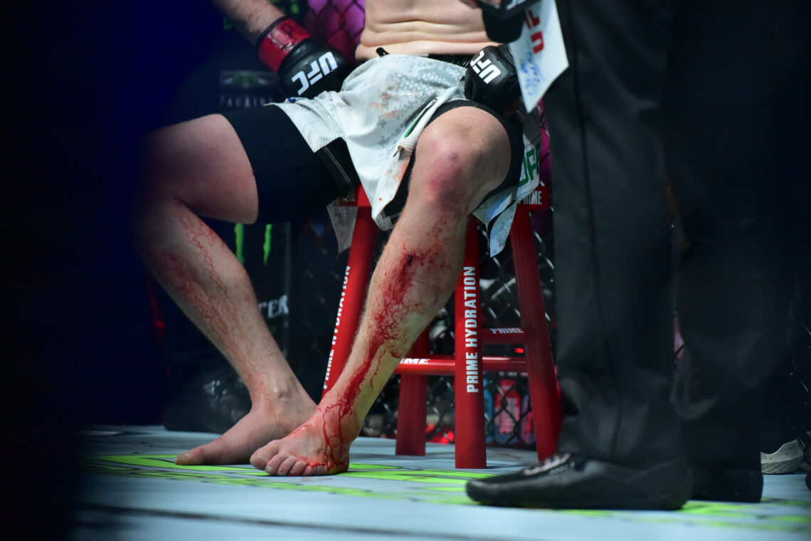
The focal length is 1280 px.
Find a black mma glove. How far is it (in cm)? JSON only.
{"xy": [301, 60], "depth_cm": 203.9}
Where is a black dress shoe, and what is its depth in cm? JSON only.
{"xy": [588, 486], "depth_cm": 138.8}
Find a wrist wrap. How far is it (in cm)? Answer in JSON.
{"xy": [279, 41], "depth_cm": 207.1}
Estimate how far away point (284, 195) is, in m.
1.918
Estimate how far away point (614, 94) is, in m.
1.399
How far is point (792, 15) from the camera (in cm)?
158.5
